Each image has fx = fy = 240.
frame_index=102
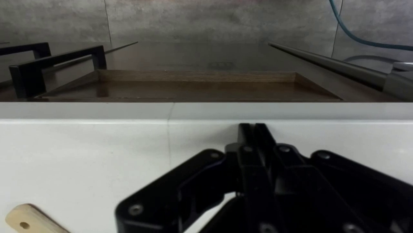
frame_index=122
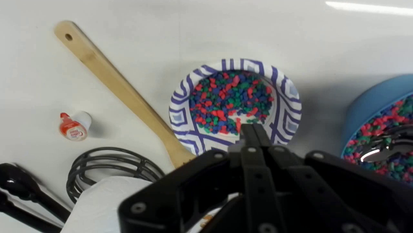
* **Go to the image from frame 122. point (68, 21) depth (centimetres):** 24.8
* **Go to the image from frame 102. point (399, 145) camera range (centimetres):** 17.6
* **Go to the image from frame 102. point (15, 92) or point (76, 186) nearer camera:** point (76, 186)
